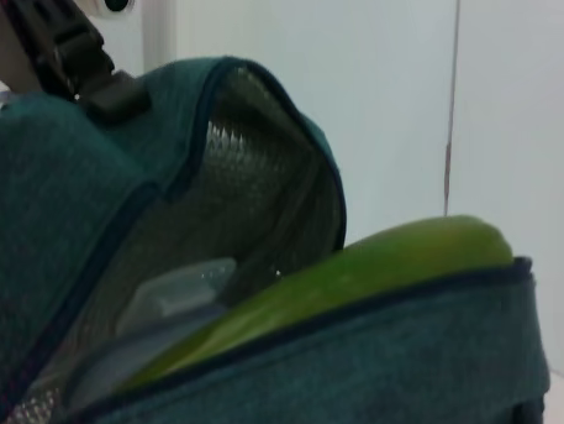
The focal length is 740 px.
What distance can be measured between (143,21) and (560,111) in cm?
81.5

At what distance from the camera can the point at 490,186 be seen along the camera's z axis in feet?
1.748

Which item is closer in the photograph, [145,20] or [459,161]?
[459,161]

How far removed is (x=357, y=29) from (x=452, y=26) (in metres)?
0.121

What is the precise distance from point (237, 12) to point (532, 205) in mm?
473

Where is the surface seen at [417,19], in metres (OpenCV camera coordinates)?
(0.105, -0.149, 0.577)

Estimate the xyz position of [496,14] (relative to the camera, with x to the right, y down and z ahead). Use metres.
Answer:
(0.145, -0.133, 0.506)

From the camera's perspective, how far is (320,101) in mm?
714

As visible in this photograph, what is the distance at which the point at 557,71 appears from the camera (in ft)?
1.538

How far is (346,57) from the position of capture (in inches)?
26.33

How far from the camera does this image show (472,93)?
53.6 centimetres

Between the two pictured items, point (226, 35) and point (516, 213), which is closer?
point (516, 213)

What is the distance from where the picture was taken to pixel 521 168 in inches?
19.88

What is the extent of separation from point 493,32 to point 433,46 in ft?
0.199

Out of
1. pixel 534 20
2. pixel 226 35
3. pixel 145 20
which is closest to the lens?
pixel 534 20

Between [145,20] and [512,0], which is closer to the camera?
[512,0]

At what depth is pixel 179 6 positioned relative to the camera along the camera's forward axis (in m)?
1.015

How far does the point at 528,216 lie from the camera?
1.659ft

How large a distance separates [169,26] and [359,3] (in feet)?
1.567

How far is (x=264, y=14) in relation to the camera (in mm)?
797

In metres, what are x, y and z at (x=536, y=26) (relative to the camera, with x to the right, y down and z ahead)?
(0.162, -0.118, 0.478)

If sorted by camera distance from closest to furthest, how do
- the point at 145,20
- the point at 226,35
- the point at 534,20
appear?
the point at 534,20 → the point at 226,35 → the point at 145,20

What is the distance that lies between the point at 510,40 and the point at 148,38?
747 millimetres
